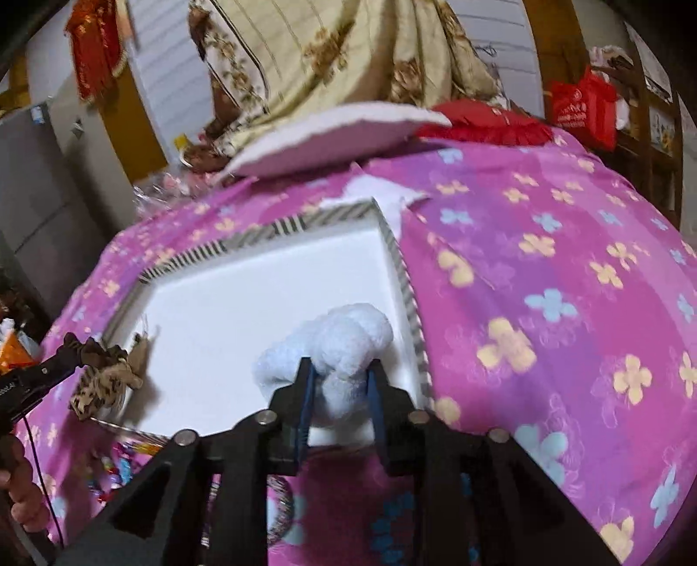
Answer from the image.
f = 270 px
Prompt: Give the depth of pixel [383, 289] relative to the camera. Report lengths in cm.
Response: 21.0 centimeters

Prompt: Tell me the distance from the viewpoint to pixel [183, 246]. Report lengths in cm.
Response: 42.4 centimeters

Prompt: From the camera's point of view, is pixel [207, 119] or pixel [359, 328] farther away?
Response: pixel [207, 119]

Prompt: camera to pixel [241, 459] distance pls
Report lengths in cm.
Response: 5.7 centimeters

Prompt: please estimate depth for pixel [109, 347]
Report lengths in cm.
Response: 22.2 centimeters

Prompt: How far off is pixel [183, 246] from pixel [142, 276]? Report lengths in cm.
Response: 14.5 centimeters

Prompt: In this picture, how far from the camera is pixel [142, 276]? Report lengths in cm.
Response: 29.5 centimeters

